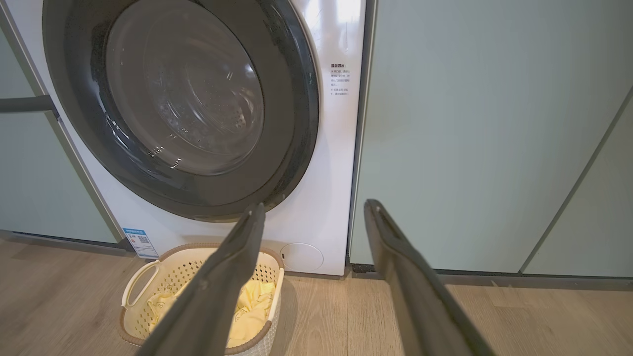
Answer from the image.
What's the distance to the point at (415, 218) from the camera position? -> 0.508 meters from the camera.
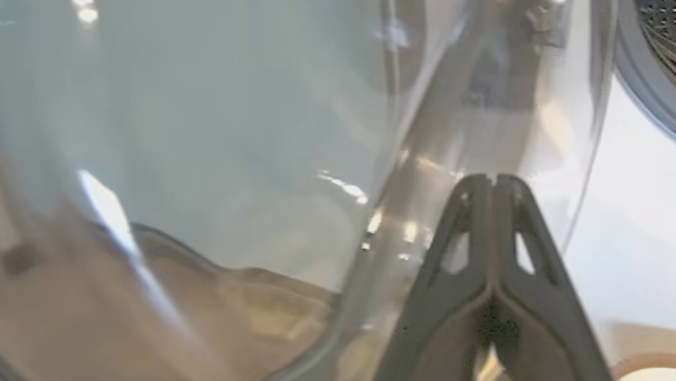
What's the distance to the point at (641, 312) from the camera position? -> 0.544 meters from the camera.
